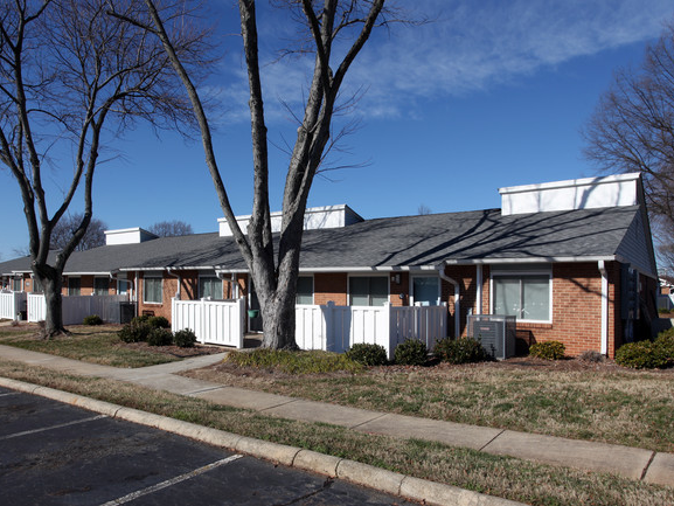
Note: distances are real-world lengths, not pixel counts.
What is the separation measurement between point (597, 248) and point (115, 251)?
25333 millimetres

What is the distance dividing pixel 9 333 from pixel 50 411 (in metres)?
13.5

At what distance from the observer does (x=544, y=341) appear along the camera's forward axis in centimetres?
1257

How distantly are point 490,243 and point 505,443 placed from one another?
8773 millimetres

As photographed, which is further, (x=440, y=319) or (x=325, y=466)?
(x=440, y=319)

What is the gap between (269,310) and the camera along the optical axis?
11.9m

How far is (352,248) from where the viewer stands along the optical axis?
56.3 feet

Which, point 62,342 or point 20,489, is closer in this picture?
point 20,489

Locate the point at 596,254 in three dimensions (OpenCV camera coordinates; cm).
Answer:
(565, 3, 1175)

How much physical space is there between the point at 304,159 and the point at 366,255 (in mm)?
4544

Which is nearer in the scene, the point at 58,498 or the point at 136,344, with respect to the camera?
the point at 58,498

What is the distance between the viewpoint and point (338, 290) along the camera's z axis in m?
16.1

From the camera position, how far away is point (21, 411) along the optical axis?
7.91 metres

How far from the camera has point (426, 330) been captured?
13.2 m

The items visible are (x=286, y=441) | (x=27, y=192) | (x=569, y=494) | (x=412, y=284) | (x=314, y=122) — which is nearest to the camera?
(x=569, y=494)

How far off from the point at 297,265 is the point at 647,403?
23.3 feet

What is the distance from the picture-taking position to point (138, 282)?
22.7 meters

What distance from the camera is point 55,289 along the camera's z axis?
18.1 metres

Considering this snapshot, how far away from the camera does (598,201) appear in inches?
628

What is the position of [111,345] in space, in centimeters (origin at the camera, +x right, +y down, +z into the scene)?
(-673, 275, 1562)

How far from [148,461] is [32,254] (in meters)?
15.2

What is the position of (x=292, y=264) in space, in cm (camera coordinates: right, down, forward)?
(-100, 26, 1188)

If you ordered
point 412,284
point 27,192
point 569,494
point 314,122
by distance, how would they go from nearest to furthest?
point 569,494 < point 314,122 < point 412,284 < point 27,192
